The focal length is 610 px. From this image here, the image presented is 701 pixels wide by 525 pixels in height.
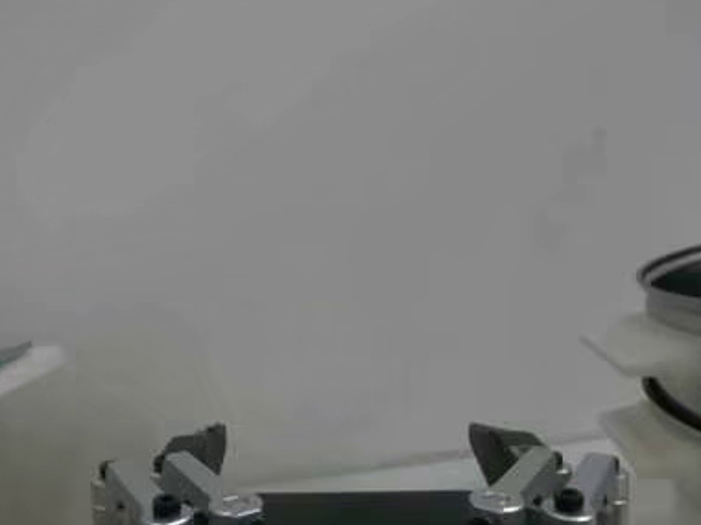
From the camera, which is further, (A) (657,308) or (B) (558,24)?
(B) (558,24)

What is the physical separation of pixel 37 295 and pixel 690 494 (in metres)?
0.667

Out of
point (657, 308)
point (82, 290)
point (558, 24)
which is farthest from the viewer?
point (82, 290)

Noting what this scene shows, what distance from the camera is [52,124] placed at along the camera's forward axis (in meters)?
0.674

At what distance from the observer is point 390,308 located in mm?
666

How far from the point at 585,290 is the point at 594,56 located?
23.6cm

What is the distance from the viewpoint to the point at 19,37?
0.669m

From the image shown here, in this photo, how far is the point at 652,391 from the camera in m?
0.376

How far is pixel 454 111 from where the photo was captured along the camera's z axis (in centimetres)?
64.1

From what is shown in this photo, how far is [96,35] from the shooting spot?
0.662m

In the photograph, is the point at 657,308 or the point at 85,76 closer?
the point at 657,308

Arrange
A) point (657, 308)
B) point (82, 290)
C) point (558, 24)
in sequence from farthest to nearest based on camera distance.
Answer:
point (82, 290) > point (558, 24) > point (657, 308)

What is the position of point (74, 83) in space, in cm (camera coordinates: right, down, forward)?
(-30.9, -19.9, 66.8)

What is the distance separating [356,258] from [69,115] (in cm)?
36.2

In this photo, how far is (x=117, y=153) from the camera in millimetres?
671

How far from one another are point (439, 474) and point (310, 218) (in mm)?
306

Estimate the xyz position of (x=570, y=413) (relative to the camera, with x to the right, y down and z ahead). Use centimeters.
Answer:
(24.0, 16.6, 66.6)

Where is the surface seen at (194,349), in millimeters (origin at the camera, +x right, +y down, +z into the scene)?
(-180, 100, 686)

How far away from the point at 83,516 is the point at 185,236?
374 mm

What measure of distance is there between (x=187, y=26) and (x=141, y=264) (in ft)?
0.867

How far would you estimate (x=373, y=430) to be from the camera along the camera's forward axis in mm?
682

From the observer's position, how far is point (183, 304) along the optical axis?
681 millimetres

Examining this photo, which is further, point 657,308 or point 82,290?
point 82,290
